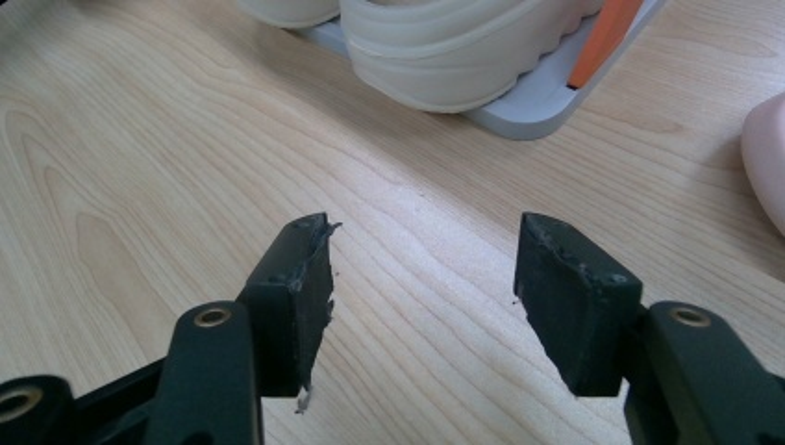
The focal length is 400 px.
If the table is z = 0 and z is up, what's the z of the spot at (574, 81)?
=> 0.6 inches
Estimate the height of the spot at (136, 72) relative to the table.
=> 0.0 inches
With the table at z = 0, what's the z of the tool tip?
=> 2.4 inches
